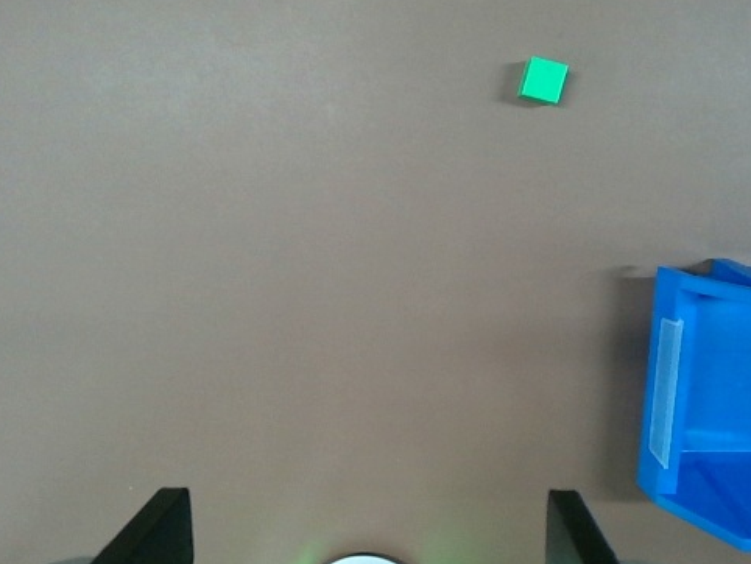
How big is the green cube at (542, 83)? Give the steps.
True span ≈ 3.8 cm
Edge pixels: (538, 100), (549, 59)
Apparent span = sqrt((549 - 538)^2 + (100 - 59)^2) = 42 px
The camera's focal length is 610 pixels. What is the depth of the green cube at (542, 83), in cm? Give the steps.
Distance from the camera = focal length * true span / apparent span = 610 * 3.8 / 42 = 55.2 cm
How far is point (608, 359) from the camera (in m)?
0.660
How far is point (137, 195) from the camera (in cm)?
63.8
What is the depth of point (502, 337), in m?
0.660
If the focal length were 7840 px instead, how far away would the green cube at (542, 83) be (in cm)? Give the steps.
Distance from the camera = focal length * true span / apparent span = 7840 * 3.8 / 42 = 709.3 cm
